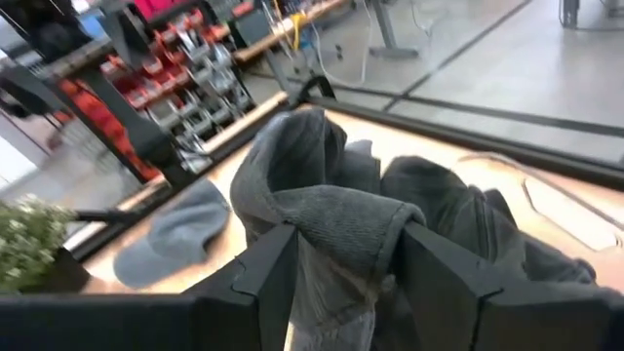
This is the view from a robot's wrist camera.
> How big is the gap between the gripper tips and the dark hat seen at (337, 229)?
0.5 in
